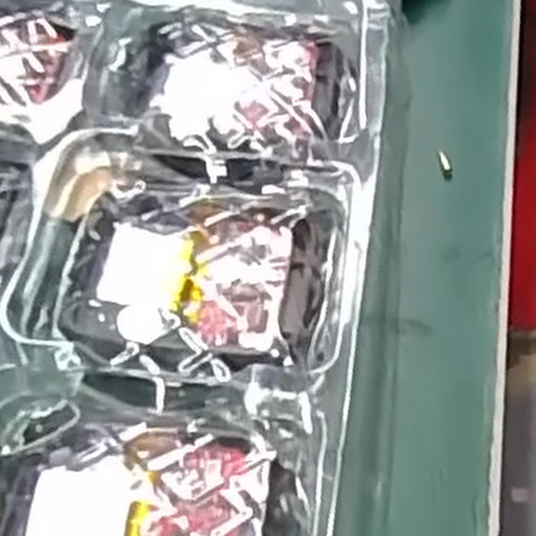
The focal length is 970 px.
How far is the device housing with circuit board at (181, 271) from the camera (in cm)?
17.0
